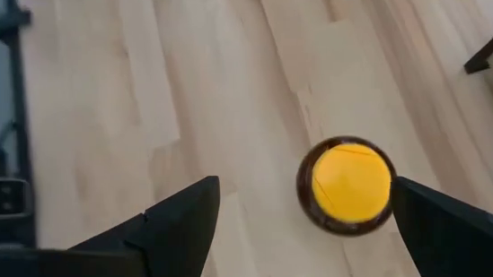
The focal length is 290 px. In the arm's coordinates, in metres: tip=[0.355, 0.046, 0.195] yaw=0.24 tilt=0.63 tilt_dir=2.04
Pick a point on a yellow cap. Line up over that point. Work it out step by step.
Yellow cap: at (351, 172)
Going straight down, the gripper lands at: (316, 197)
Error right in the picture ~ 0.021 m
Error up in the picture ~ 0.014 m
Picture right, in the arm's axes = (cos(yaw), sin(yaw)) = (cos(0.24), sin(0.24)) = (0.971, 0.238)
Picture up, in the arm's axes = (-sin(yaw), cos(yaw)) = (-0.238, 0.971)
Move = error right * picture right + error up * picture up = 0.021 * (0.971, 0.238) + 0.014 * (-0.238, 0.971) = (0.017, 0.019) m
New position = tip + move = (0.355, 0.046) + (0.017, 0.019) = (0.372, 0.065) m
Distance to move = sqrt(0.017**2 + 0.019**2) = 0.025 m
Already lined up (within 0.02 m)? 0.025 >= 0.02, so no
